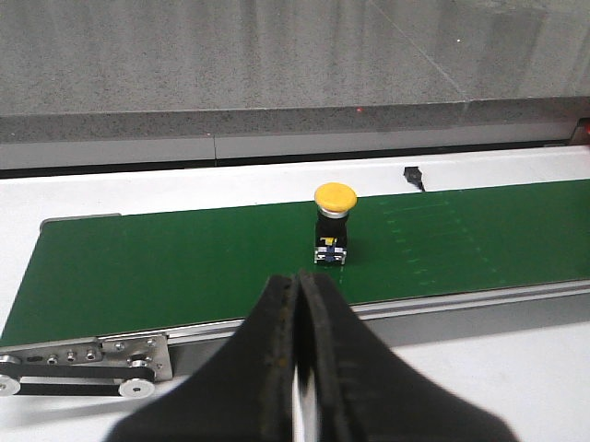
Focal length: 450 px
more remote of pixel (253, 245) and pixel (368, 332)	pixel (253, 245)
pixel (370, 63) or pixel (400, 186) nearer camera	pixel (400, 186)
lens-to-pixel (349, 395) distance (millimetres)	65
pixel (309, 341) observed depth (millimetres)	103
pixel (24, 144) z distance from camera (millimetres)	610
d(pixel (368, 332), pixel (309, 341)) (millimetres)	21
